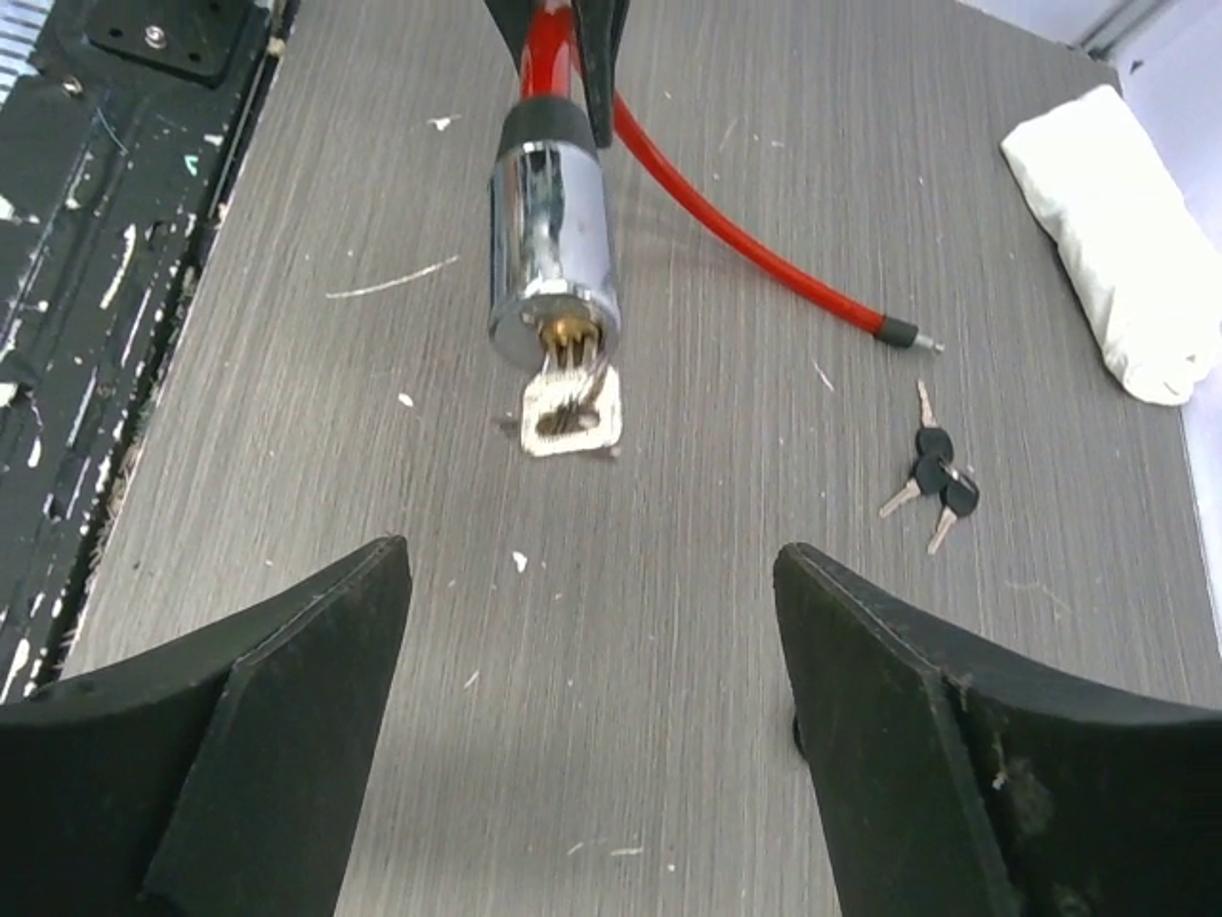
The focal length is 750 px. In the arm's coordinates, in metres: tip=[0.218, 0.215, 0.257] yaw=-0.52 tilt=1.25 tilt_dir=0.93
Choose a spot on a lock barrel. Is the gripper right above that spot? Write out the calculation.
Lock barrel: pixel (550, 249)
Where the gripper would land: (423, 668)
Gap right in the picture ≈ -0.019 m, after correcting for the viewing angle (in raw pixels, the point is right of the landing spot)
Gap up in the picture ≈ 0.047 m
Picture right, in the arm's axes = (cos(yaw), sin(yaw)) = (cos(-0.52), sin(-0.52)) = (0.868, -0.497)
Picture up, in the arm's axes = (-sin(yaw), cos(yaw)) = (0.497, 0.868)
Move = gap right * picture right + gap up * picture up = -0.019 * (0.868, -0.497) + 0.047 * (0.497, 0.868) = (0.007, 0.050) m
Target = tip + move = (0.218, 0.215) + (0.007, 0.050) = (0.225, 0.265) m
Distance to move = sqrt(0.007^2 + 0.050^2) = 0.050 m
Lined up (within 0.02 m)? 0.050 >= 0.02, so no
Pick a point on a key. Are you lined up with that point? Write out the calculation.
Key: pixel (573, 415)
Where the gripper would land: (423, 668)
Gap right in the picture ≈ -0.013 m, after correcting for the viewing angle (in raw pixels, the point is right of the landing spot)
Gap up in the picture ≈ 0.018 m
Picture right, in the arm's axes = (cos(yaw), sin(yaw)) = (cos(-0.52), sin(-0.52)) = (0.868, -0.497)
Picture up, in the arm's axes = (-sin(yaw), cos(yaw)) = (0.497, 0.868)
Move = gap right * picture right + gap up * picture up = -0.013 * (0.868, -0.497) + 0.018 * (0.497, 0.868) = (-0.002, 0.022) m
Target = tip + move = (0.218, 0.215) + (-0.002, 0.022) = (0.216, 0.237) m
Distance to move = sqrt((-0.002)^2 + 0.022^2) = 0.022 m
Lined up (within 0.02 m)? 0.022 >= 0.02, so no
